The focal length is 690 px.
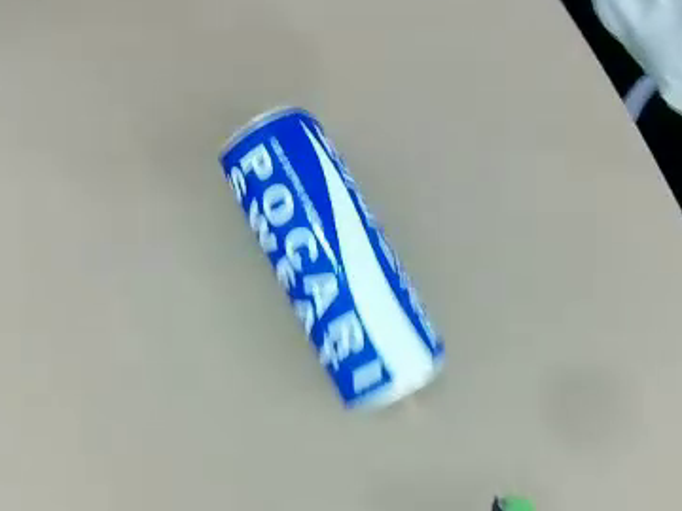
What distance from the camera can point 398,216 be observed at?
0.344 metres

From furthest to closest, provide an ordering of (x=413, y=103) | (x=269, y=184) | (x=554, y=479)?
(x=413, y=103) → (x=554, y=479) → (x=269, y=184)

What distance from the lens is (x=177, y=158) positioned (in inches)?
13.57

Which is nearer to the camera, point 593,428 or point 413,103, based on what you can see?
point 593,428

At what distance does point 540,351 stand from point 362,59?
0.181 metres

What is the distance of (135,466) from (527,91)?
0.940 feet

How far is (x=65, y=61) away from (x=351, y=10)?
0.163 metres

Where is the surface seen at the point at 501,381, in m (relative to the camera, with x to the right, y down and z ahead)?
(0.080, 0.062, 0.329)

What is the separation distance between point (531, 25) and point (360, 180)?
14.2 centimetres

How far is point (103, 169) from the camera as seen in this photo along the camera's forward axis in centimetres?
34.2

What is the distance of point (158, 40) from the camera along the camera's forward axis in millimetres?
359

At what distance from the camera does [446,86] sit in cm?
36.1

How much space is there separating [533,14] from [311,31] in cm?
13.0

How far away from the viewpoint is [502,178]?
13.83 inches

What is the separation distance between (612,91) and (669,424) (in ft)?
0.622

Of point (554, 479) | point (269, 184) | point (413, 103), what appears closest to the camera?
point (269, 184)

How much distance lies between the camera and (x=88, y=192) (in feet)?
1.111

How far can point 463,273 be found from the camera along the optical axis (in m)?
0.340

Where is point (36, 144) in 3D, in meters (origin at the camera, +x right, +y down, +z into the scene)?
(-0.164, -0.063, 0.343)

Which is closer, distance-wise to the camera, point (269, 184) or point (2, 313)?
point (269, 184)

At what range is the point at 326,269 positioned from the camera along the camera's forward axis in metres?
0.284

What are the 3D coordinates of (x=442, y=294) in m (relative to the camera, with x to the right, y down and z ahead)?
(0.050, 0.019, 0.337)

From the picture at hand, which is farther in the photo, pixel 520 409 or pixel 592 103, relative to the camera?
pixel 592 103
